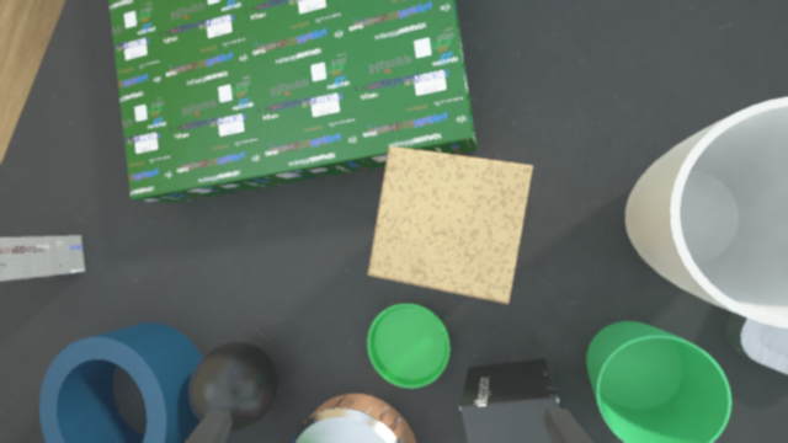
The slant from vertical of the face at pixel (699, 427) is 4 deg.
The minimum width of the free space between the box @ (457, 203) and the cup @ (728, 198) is 5 centimetres.
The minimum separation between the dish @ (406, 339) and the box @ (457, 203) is 4 centimetres.
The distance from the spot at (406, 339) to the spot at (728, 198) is 21 centimetres.
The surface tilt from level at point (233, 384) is 37 deg.
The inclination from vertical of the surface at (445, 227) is 90 deg.
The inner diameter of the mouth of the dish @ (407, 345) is 5 centimetres.
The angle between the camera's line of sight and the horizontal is 77 deg.
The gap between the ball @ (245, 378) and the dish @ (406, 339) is 7 centimetres.
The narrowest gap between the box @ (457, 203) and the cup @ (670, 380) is 6 centimetres.
